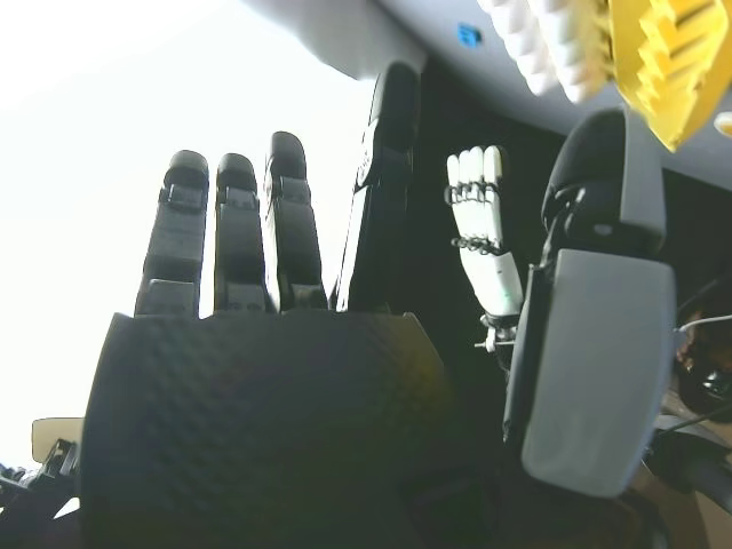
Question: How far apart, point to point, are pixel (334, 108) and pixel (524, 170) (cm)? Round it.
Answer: 48

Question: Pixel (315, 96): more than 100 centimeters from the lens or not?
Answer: No.

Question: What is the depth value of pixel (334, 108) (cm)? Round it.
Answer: 53

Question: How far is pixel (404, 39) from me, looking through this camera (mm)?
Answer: 549

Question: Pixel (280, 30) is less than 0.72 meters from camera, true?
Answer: Yes.

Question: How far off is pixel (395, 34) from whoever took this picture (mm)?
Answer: 533

